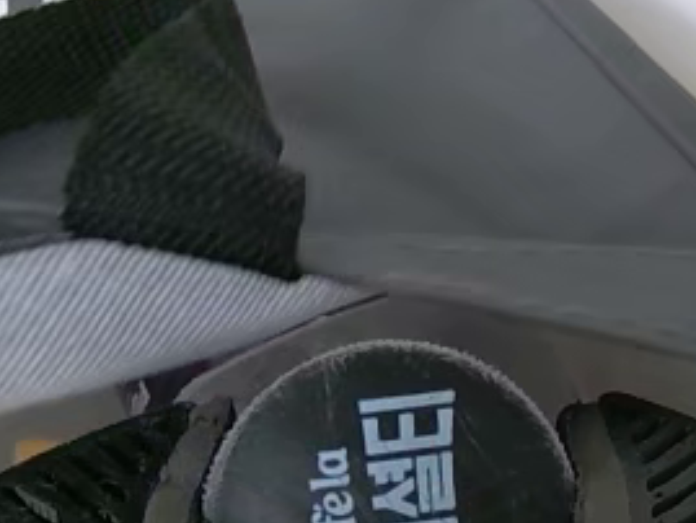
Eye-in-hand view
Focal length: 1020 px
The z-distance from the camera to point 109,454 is 0.109m.
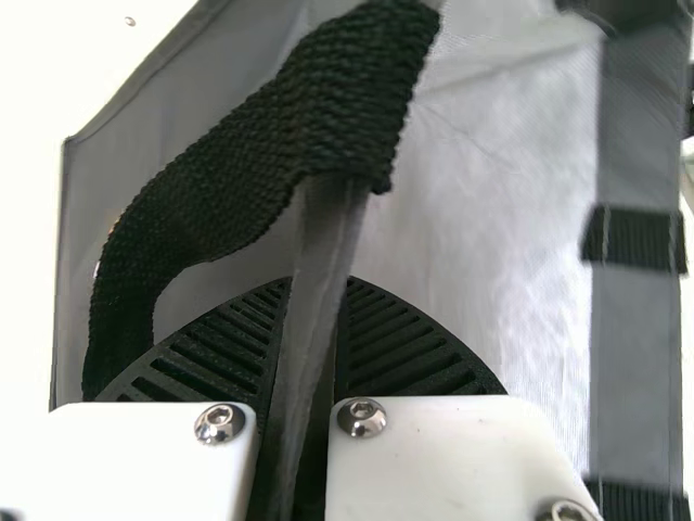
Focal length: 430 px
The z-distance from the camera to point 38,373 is 0.407m.
